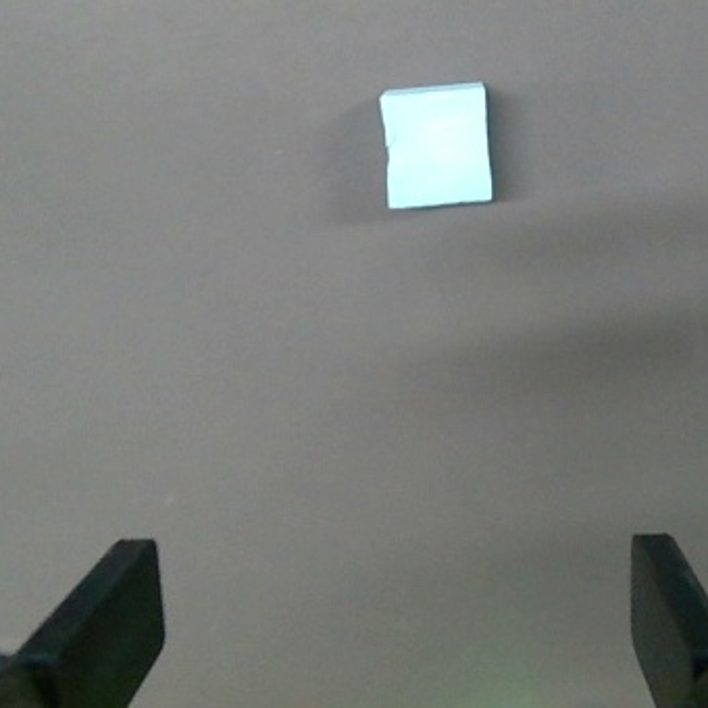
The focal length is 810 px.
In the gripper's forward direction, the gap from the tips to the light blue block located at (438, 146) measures 301 millimeters.
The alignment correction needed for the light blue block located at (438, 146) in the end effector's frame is 3 millimeters right and 113 millimeters up.
